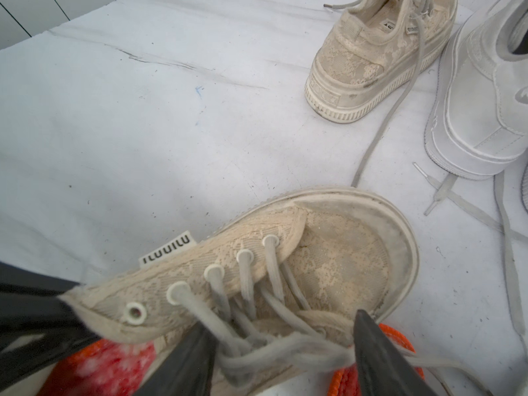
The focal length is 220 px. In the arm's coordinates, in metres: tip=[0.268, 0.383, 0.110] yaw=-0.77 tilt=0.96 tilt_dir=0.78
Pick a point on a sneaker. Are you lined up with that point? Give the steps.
Sneaker: at (524, 63)
Going straight down, the gripper lands at: (285, 324)
Gap right in the picture ≈ 0.165 m
Gap up in the picture ≈ 0.150 m
Picture right, in the arm's axes = (cos(yaw), sin(yaw)) = (cos(-0.77), sin(-0.77)) = (0.718, -0.696)
Picture up, in the arm's axes = (-sin(yaw), cos(yaw)) = (0.696, 0.718)
Move = gap right × picture right + gap up × picture up = 0.165 × (0.718, -0.696) + 0.150 × (0.696, 0.718) = (0.223, -0.007) m
Goal = tip + move = (0.268, 0.383) + (0.223, -0.007) = (0.491, 0.376) m
Length of the move = √(0.223² + (-0.007)²) = 0.223 m
Lined up (within 0.02 m)? 0.223 ≥ 0.02, so no
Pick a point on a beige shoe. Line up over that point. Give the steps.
Beige shoe: at (365, 59)
Going straight down, the gripper lands at: (285, 324)
Gap right in the picture ≈ 0.076 m
Gap up in the picture ≈ 0.209 m
Picture right, in the arm's axes = (cos(yaw), sin(yaw)) = (cos(-0.77), sin(-0.77)) = (0.718, -0.696)
Picture up, in the arm's axes = (-sin(yaw), cos(yaw)) = (0.696, 0.718)
Move = gap right × picture right + gap up × picture up = 0.076 × (0.718, -0.696) + 0.209 × (0.696, 0.718) = (0.200, 0.097) m
Goal = tip + move = (0.268, 0.383) + (0.200, 0.097) = (0.468, 0.480) m
Length of the move = √(0.200² + 0.097²) = 0.222 m
Lined up before the move (within 0.02 m)? 0.222 ≥ 0.02, so no
